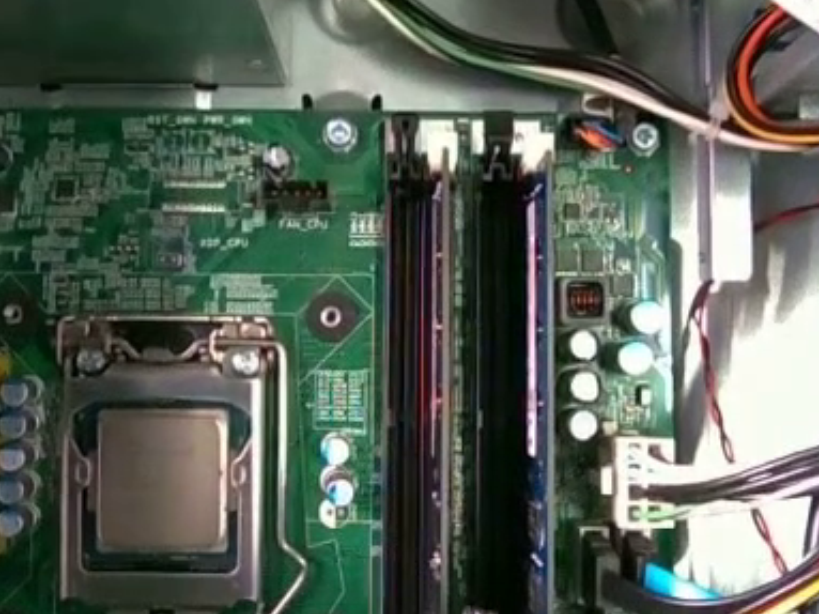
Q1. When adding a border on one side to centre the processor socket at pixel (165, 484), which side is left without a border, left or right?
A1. right

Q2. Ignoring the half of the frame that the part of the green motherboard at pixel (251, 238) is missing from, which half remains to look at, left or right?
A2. left

